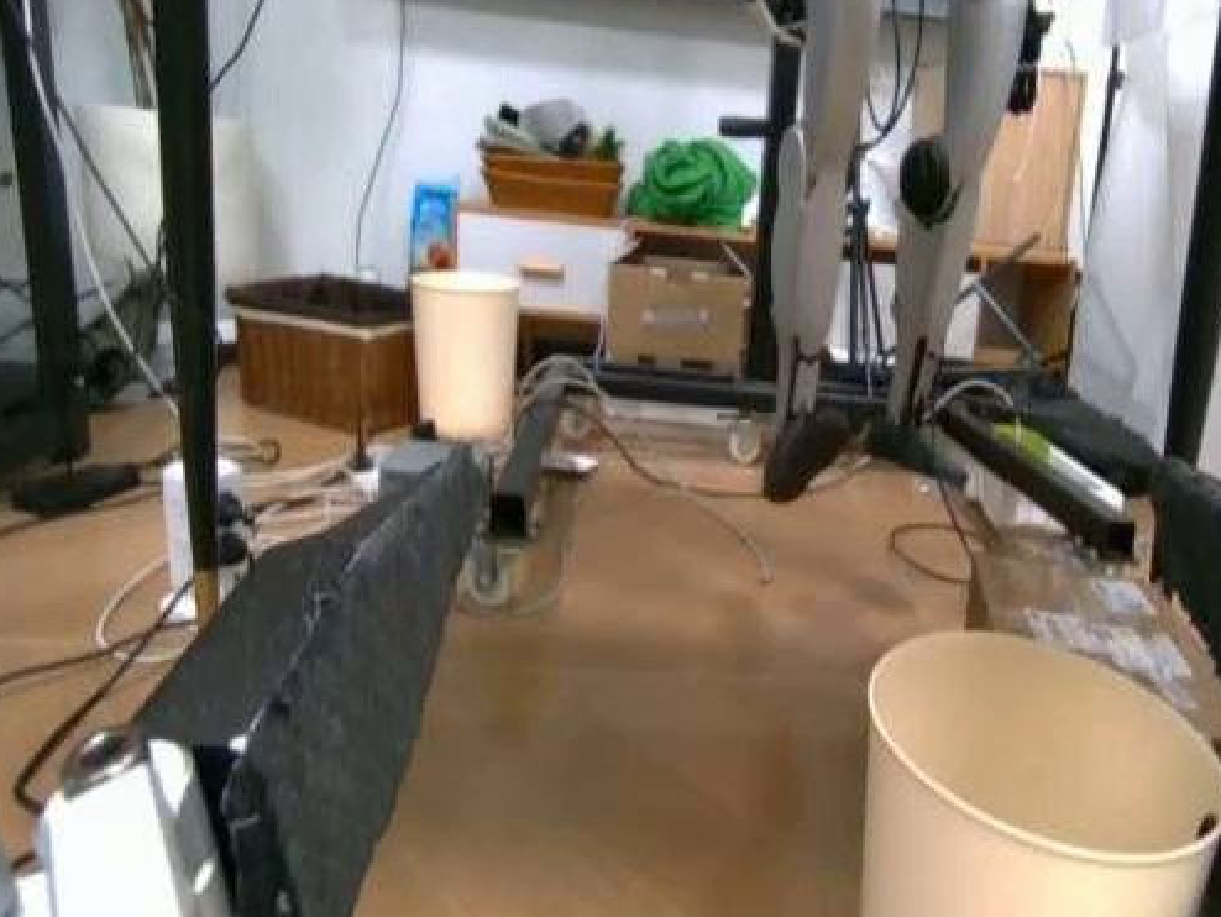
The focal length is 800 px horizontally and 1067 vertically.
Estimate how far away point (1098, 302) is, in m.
2.360
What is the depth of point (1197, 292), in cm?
93.8
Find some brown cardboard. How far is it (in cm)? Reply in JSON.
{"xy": [678, 307], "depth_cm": 212.9}
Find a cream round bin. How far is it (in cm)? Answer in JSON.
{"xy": [465, 312], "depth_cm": 179.0}
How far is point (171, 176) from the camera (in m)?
0.838
